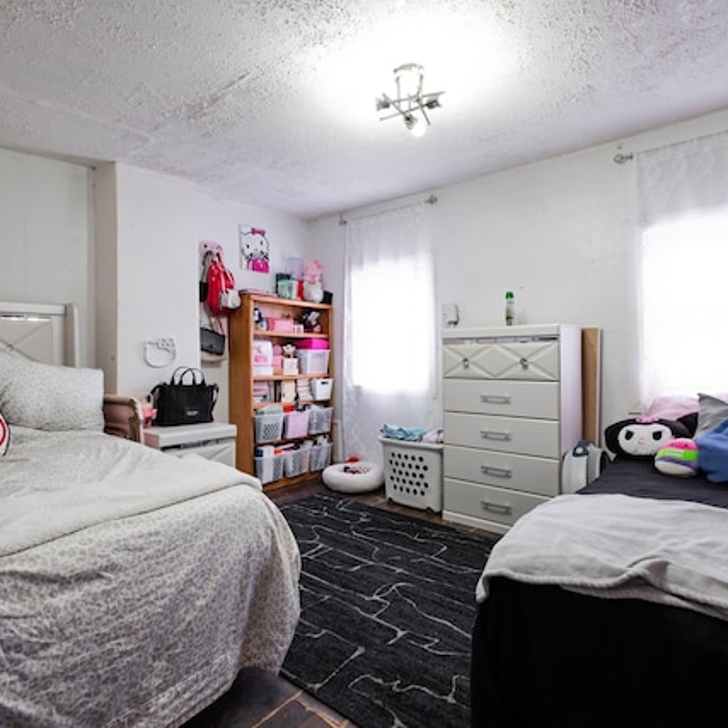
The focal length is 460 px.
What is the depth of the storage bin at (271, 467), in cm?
357.0
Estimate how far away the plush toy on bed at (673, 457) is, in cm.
182.7
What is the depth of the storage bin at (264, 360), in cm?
366.2
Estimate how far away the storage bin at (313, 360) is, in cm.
405.5
